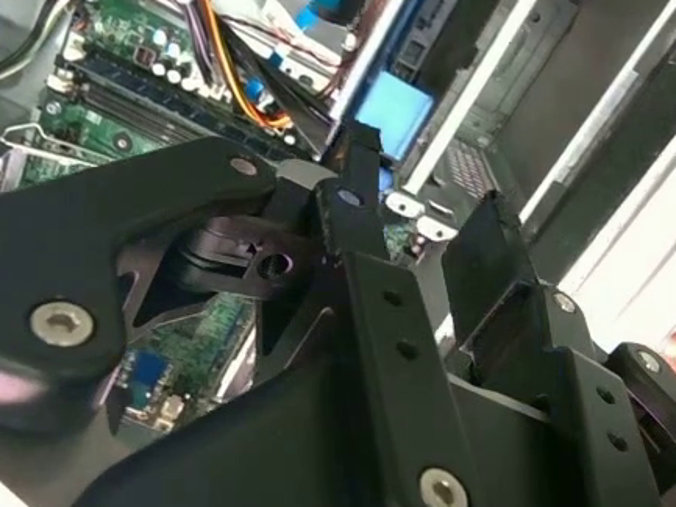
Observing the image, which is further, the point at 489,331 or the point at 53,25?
the point at 53,25

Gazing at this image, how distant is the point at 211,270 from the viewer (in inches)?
4.27

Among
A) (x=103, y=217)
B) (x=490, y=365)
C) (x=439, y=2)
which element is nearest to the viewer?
(x=103, y=217)

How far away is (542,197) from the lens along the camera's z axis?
219 mm

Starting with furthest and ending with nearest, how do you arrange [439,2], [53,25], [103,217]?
[53,25] > [439,2] > [103,217]

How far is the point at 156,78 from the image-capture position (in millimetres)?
359

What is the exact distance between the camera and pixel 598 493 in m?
0.075

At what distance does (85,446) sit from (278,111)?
0.280 m

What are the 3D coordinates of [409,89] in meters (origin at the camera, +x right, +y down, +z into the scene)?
(0.026, -0.058, 0.215)

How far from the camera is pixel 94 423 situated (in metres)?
0.073

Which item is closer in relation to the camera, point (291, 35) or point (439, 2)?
point (439, 2)

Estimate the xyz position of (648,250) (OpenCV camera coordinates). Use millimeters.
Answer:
(215, -2, 412)

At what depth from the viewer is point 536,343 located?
0.110 m

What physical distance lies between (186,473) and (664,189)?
0.404 metres

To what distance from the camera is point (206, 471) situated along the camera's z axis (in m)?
0.066

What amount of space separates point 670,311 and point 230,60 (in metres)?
0.349

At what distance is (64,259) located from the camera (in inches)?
3.04

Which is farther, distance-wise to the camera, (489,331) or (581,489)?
(489,331)

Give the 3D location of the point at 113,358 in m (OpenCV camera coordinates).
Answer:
(-0.024, 0.011, 0.069)

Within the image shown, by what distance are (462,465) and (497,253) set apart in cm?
7.5

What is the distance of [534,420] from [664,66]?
0.150m

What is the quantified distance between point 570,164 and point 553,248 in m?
0.031

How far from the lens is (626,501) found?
0.076 metres
